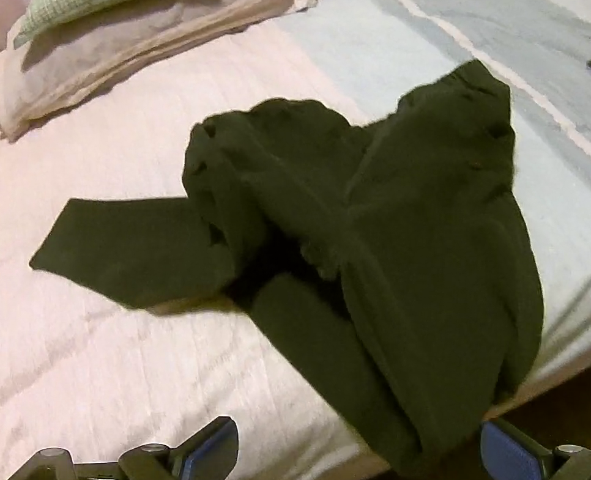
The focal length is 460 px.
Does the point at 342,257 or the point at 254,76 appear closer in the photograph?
the point at 342,257

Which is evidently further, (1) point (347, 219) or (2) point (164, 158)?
(2) point (164, 158)

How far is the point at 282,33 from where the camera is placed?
2.862ft

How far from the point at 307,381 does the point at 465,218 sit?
0.254 meters

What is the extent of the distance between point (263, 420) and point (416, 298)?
192mm

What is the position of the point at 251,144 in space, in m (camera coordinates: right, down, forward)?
(-0.051, -0.109, 0.510)

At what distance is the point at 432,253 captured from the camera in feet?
1.548

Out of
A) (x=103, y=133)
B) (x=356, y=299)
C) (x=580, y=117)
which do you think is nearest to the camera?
(x=356, y=299)

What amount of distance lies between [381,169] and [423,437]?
326mm

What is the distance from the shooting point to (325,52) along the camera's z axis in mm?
793

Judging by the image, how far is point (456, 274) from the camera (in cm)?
45.3

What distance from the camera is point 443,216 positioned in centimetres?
50.1

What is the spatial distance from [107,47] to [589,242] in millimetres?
931

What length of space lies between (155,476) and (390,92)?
2.267 feet

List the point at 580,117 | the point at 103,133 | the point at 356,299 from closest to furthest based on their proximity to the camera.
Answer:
the point at 356,299 < the point at 580,117 < the point at 103,133

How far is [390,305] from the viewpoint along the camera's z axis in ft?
1.379

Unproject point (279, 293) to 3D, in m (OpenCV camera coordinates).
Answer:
(-0.017, 0.056, 0.477)

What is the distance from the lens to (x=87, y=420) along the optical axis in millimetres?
437

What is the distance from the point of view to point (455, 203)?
1.671 ft

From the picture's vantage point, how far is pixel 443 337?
0.408 metres

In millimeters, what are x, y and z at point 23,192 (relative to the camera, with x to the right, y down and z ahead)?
(-502, -106, 731)

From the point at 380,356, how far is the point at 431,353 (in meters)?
0.048
